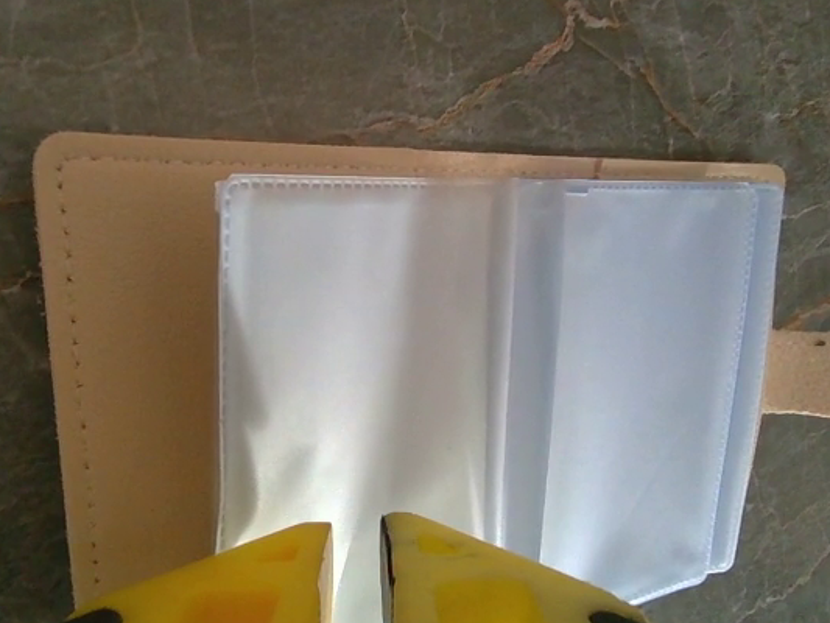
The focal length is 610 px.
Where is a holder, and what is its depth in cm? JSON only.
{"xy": [125, 383], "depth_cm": 9.0}
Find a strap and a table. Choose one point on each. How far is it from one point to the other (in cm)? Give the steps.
Strap: at (812, 374), depth ≈ 15.6 cm
Table: at (481, 39), depth ≈ 11.1 cm
Offset in the image plane ≈ 11.5 cm
Depth offset = 15.6 − 11.1 = 4.5 cm
Total distance = √(offset in the image plane² + depth offset²) = √(11.5² + 4.5²) = 12.3 cm
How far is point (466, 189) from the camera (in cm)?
10.8
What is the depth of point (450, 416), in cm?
11.4
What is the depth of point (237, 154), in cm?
9.3
